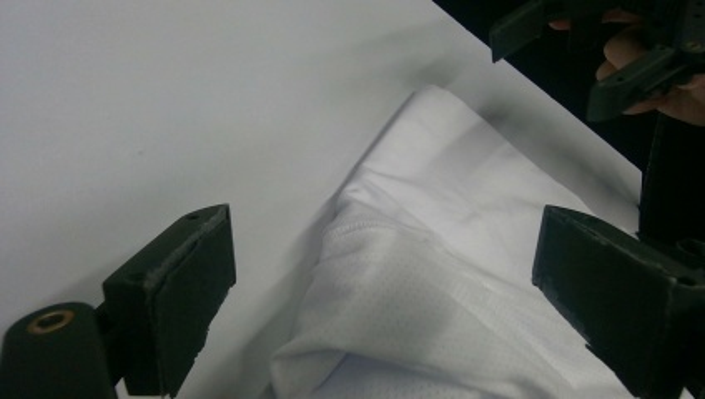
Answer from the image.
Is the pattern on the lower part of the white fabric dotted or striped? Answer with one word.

Dotted

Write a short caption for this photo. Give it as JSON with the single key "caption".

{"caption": "White fabric lying on a pale surface between two dark gripper jaws"}

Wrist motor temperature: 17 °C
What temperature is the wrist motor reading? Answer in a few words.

17 °C

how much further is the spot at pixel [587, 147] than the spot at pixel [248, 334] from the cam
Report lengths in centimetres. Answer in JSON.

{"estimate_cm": 24.1}

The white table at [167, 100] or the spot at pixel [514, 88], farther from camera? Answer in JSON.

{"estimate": "spot at pixel [514, 88]"}

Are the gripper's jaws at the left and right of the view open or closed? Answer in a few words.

They are open

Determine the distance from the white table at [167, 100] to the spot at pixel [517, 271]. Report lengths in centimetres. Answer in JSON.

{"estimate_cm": 20.1}

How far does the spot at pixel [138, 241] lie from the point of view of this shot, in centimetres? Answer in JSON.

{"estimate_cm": 12.2}

